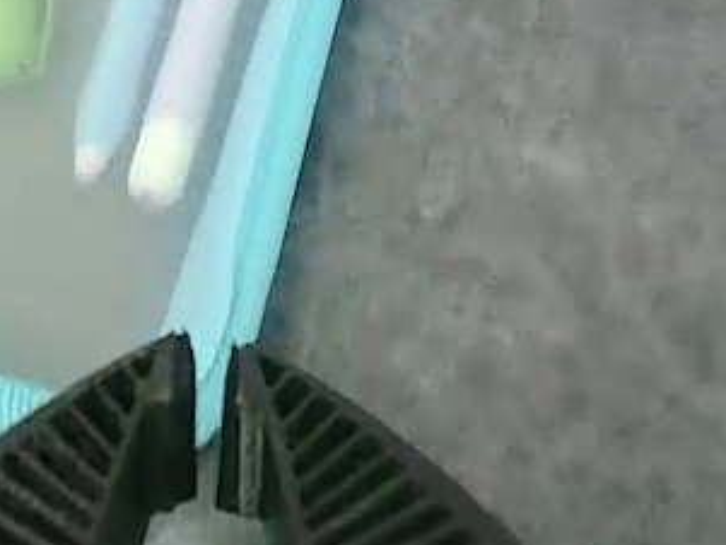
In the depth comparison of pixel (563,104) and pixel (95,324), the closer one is pixel (95,324).
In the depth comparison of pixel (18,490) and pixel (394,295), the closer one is pixel (18,490).
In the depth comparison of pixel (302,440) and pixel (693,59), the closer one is pixel (302,440).
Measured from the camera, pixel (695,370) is 0.227 metres away.
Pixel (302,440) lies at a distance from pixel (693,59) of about 0.176 metres.
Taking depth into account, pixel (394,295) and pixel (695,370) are 0.064 metres apart.
